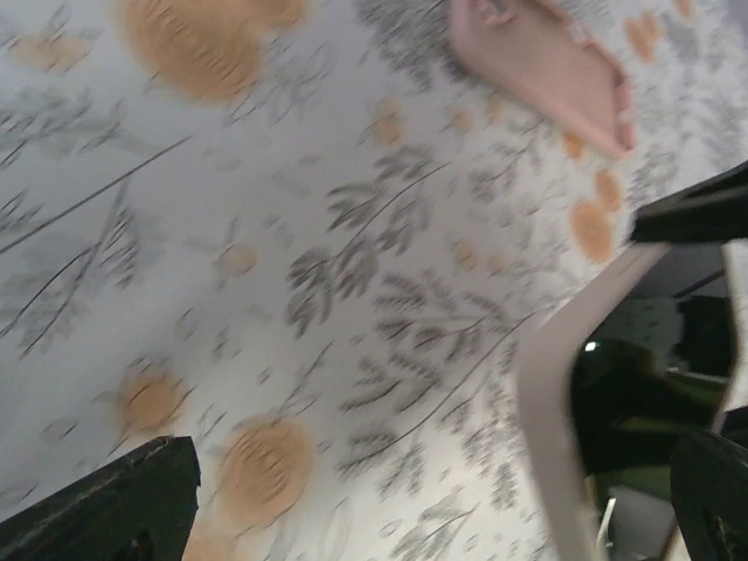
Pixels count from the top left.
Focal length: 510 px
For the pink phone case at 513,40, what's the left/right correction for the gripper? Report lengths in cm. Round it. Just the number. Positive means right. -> +5
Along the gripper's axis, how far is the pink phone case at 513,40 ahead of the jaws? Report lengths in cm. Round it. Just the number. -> 25
